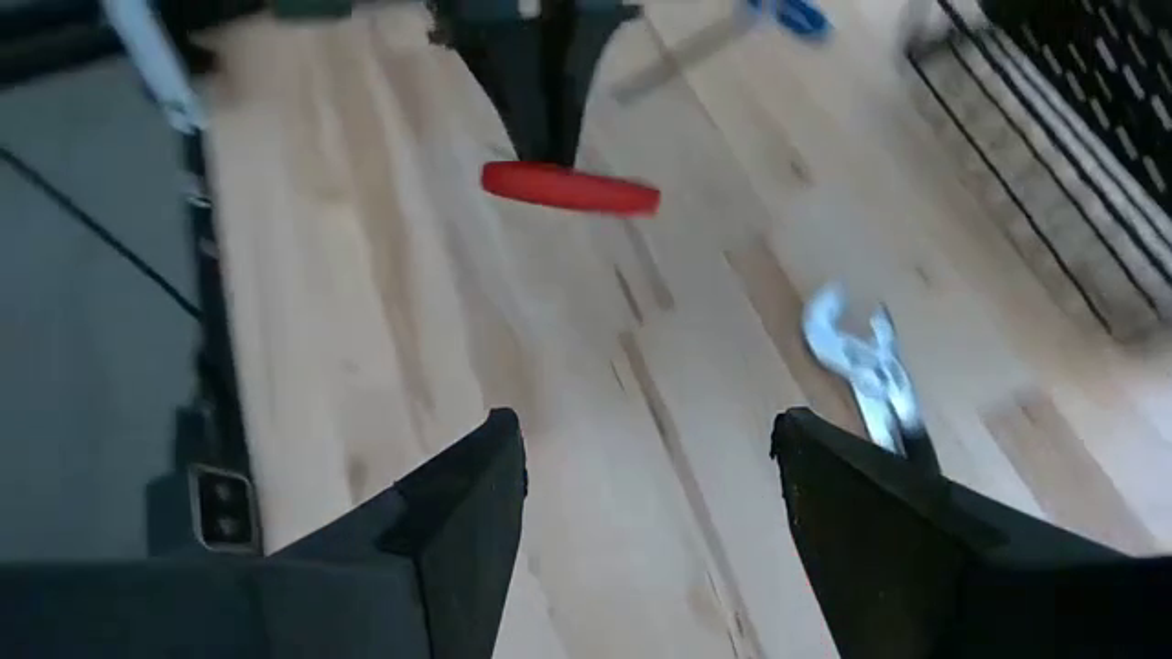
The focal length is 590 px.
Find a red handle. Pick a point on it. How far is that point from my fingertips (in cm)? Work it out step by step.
Where the fingertips would meet: pixel (653, 432), depth ≈ 10.9 cm
Red handle: pixel (542, 183), depth ≈ 22.0 cm
Forward = object depth - fingertip depth = 22.0 - 10.9 = 11.1 cm
Right of the fingertips ≈ -3.0 cm
Down from the fingertips ≈ -7.3 cm
Distance = √(forward² + right² + down²) = √(11.1² + (-3.0)² + (-7.3)²) = 13.6 cm
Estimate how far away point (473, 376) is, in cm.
36.3
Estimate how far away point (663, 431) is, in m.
0.343
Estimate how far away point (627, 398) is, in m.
0.353
